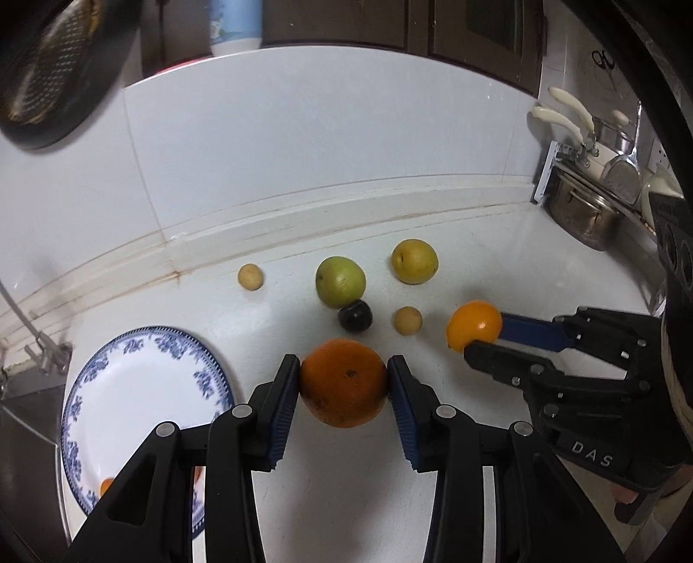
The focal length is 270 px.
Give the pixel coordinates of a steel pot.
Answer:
[582, 216]

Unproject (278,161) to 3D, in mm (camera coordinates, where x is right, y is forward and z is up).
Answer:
(-75, 275, 152)

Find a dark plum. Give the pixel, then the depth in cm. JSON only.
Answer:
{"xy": [355, 315], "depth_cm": 22.8}

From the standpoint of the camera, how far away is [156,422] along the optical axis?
164 millimetres

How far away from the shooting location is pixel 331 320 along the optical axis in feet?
0.827

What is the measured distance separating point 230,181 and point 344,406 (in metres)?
0.273

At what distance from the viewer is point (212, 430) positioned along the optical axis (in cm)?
6.8

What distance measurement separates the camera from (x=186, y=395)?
0.184 m

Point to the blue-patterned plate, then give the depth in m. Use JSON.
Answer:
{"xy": [129, 389], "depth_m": 0.180}

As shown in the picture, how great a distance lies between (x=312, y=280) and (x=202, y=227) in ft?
0.505

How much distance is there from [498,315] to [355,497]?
0.501 ft

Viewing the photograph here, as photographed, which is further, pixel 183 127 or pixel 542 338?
pixel 183 127

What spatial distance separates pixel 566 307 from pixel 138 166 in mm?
545

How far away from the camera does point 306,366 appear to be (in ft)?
0.370

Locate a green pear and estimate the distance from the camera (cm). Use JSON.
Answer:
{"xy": [340, 282], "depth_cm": 23.3}

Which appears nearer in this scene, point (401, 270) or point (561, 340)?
point (561, 340)

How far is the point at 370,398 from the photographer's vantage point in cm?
10.4

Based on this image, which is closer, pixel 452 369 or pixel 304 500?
pixel 304 500

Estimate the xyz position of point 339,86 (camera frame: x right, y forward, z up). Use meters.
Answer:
(-0.005, 0.233, 0.232)

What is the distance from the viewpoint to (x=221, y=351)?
22.4 cm

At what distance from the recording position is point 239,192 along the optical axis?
0.281 metres

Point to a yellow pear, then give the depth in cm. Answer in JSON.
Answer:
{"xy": [413, 260], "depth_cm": 25.8}
